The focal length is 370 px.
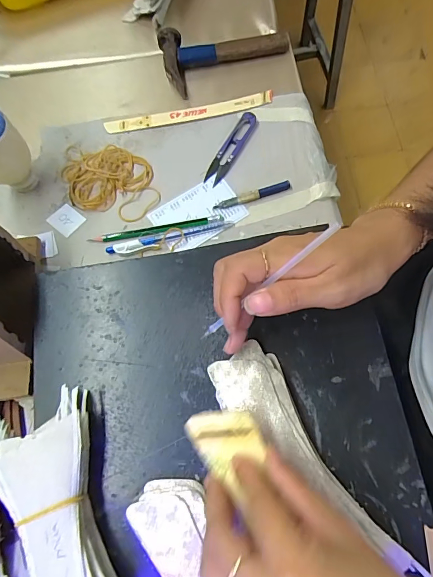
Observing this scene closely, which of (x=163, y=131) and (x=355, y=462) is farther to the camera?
(x=163, y=131)

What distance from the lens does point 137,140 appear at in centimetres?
44.4

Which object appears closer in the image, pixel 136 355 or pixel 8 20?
pixel 136 355

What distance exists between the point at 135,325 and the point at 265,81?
365mm

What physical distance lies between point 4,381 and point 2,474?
0.10 m

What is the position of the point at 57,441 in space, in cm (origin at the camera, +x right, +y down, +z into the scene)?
(-11.7, 11.3, 27.2)

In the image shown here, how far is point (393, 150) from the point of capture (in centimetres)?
128.5

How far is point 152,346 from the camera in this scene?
324mm

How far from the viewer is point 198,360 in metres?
0.32

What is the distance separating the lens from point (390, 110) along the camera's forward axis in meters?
1.36

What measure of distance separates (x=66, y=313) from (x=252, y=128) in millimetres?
295

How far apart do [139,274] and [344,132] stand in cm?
124.5

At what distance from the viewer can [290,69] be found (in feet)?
1.57

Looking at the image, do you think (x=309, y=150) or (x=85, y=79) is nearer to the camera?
(x=309, y=150)

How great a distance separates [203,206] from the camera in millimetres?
413

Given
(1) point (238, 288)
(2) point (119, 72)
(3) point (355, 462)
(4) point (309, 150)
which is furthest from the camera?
(2) point (119, 72)

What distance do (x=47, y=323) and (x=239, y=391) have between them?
0.18m

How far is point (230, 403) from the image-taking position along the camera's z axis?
0.29 meters

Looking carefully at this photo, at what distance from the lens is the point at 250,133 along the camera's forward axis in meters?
0.44

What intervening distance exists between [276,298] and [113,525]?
0.22 m

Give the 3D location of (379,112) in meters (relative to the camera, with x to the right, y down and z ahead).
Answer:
(0.596, -0.648, 1.357)

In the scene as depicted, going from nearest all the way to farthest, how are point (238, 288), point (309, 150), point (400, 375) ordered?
point (238, 288)
point (400, 375)
point (309, 150)

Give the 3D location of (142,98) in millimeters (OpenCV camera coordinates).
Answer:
(-92, -235, 457)
